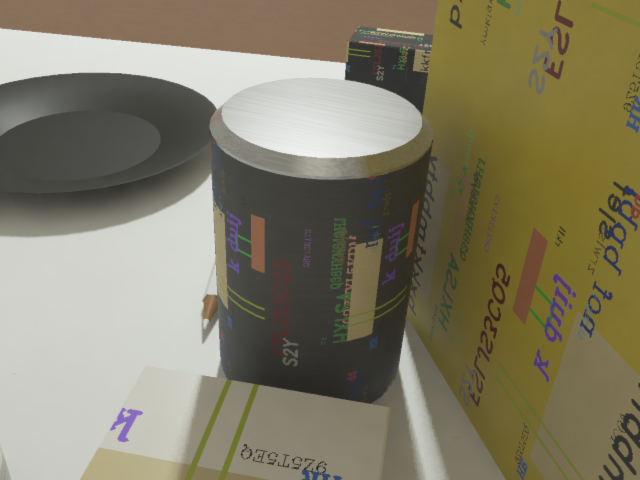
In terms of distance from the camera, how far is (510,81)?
20.5 centimetres

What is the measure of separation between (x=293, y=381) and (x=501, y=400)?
7.2 cm

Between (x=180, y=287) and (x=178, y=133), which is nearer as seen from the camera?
(x=180, y=287)

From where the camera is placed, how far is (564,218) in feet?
0.61

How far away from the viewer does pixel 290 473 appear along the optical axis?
0.20 m

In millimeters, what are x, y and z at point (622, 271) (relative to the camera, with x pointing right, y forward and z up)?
(75, 167, -8)

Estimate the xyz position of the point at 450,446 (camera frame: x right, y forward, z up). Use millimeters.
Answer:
(48, 249, -76)

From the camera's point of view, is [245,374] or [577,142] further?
[245,374]

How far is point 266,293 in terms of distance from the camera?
8.79 inches

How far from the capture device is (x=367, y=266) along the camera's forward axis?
217 millimetres

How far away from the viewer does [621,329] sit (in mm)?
170

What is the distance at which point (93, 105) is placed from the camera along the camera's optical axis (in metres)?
0.48

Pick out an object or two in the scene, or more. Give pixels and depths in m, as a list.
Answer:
- plate (96, 130): 0.452 m

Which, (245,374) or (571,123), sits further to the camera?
(245,374)

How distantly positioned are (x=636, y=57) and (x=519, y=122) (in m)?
0.05

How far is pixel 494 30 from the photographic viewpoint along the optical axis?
0.21m

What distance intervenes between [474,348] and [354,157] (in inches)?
3.69

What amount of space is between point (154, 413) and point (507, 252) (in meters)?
0.13
